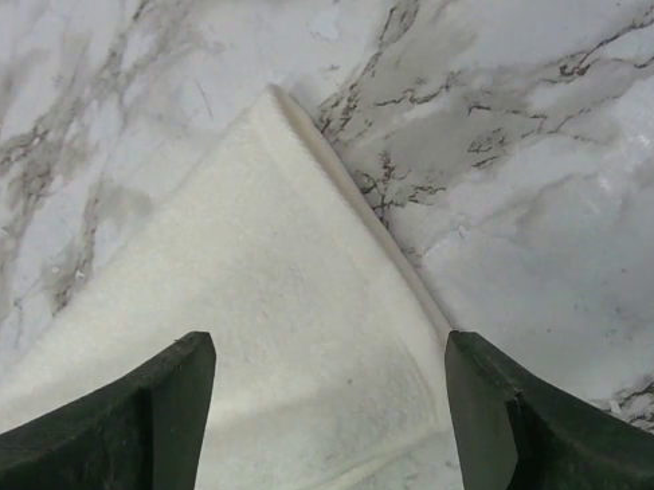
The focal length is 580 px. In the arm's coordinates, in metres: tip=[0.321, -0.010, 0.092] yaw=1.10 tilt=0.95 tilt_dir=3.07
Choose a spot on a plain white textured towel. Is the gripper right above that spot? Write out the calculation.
Plain white textured towel: pixel (263, 262)
Where the gripper would land: (436, 314)
Gap right in the picture ≈ -0.074 m
Gap up in the picture ≈ 0.020 m
Picture right, in the arm's axes = (cos(yaw), sin(yaw)) = (cos(1.10), sin(1.10)) = (0.454, 0.891)
Picture up, in the arm's axes = (-sin(yaw), cos(yaw)) = (-0.891, 0.454)
Move = gap right × picture right + gap up × picture up = -0.074 × (0.454, 0.891) + 0.020 × (-0.891, 0.454) = (-0.051, -0.057) m
Goal = tip + move = (0.321, -0.010) + (-0.051, -0.057) = (0.270, -0.067) m
Distance to move = √((-0.051)² + (-0.057)²) = 0.076 m
Lined up (within 0.02 m)? 0.076 ≥ 0.02, so no
